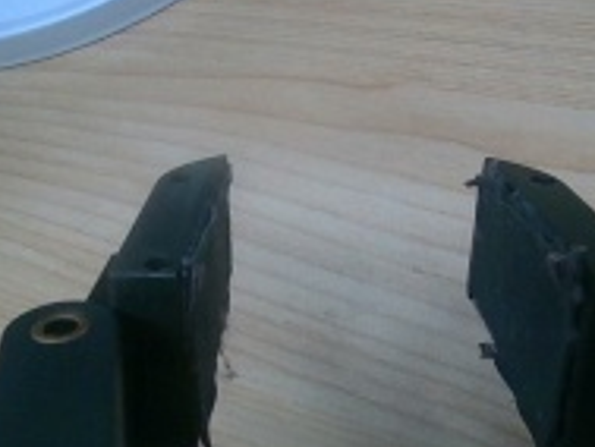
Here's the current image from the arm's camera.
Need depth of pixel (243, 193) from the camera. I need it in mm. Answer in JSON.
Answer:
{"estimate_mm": 173}
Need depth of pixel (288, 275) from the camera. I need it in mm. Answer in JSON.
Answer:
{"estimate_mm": 157}
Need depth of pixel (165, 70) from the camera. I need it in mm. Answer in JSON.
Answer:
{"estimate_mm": 208}
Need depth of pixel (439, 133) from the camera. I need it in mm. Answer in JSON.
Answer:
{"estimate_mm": 169}
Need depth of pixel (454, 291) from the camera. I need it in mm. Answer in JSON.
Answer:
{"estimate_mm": 145}
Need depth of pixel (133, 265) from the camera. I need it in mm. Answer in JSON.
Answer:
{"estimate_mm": 77}
